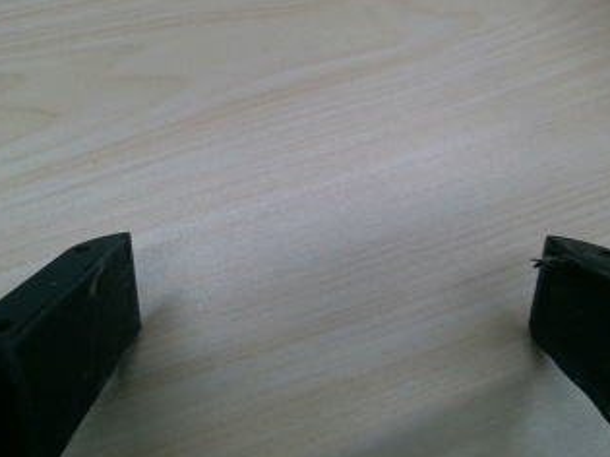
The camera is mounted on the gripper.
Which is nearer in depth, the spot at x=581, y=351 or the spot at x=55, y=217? The spot at x=581, y=351
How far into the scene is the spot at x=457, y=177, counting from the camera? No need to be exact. 12cm
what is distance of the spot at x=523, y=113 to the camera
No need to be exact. 13cm
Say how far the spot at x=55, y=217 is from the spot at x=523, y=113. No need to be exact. 14cm
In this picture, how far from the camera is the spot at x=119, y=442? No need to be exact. 9cm
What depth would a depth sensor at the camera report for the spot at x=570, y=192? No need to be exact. 12cm
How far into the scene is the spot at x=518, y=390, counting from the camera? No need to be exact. 9cm
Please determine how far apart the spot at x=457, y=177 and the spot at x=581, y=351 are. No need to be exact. 6cm
